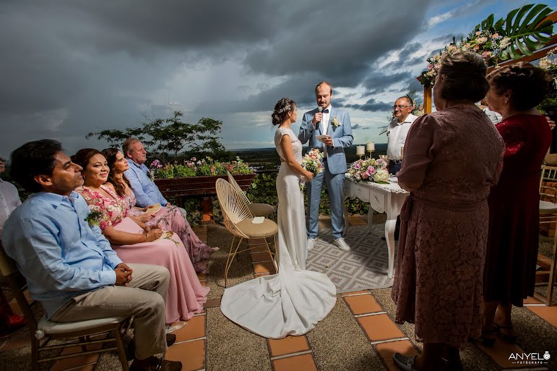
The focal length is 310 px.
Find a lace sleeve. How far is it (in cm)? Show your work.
Location: (419, 151)
Opposite edges: (406, 190), (431, 115)
Span in the image = √((431 - 406)² + (190 - 115)²) = 79 px
Real span ≈ 34.1 cm
Depth = focal length × real span / span in the image = 310 × 34.1 / 79 = 133.8 cm
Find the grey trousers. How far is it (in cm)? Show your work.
Location: (129, 305)
Opposite edges: (58, 310), (164, 307)
Span in the image = √((164 - 58)² + (310 - 307)²) = 106 px
Real span ≈ 55.2 cm
Depth = focal length × real span / span in the image = 310 × 55.2 / 106 = 161.4 cm
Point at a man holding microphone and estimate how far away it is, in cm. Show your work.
Location: (333, 145)
Opposite edges: (325, 81), (338, 248)
Span in the image = √((338 - 325)² + (248 - 81)²) = 168 px
Real span ≈ 175.0 cm
Depth = focal length × real span / span in the image = 310 × 175.0 / 168 = 322.9 cm
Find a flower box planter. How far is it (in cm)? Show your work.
Location: (198, 185)
Opposite edges: (158, 188), (252, 180)
Span in the image = √((252 - 158)² + (188 - 180)²) = 94 px
Real span ≈ 119.7 cm
Depth = focal length × real span / span in the image = 310 × 119.7 / 94 = 394.8 cm
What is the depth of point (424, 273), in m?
1.420
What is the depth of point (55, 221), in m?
1.457
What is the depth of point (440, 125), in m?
1.297
